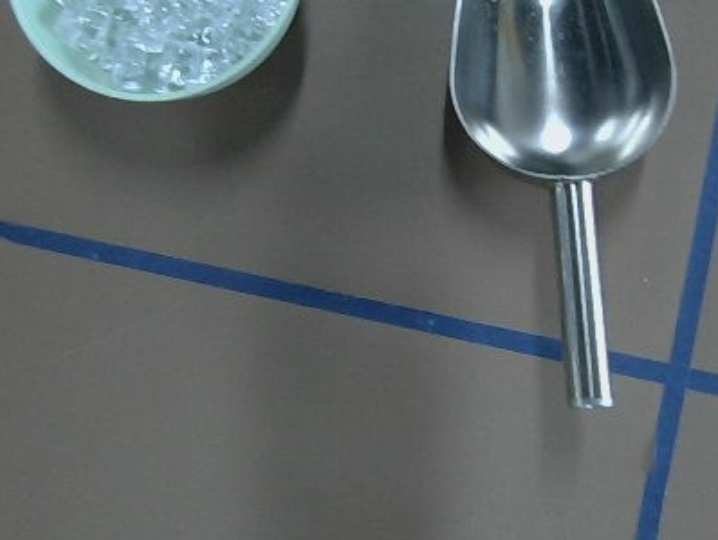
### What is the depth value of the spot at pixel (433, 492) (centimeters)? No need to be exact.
Roughly 40 cm.

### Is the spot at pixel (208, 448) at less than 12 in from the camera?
No.

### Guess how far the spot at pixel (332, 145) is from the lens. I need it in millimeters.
It's 411 mm away.

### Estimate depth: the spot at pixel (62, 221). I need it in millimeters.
430 mm.

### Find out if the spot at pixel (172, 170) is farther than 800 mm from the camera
No.

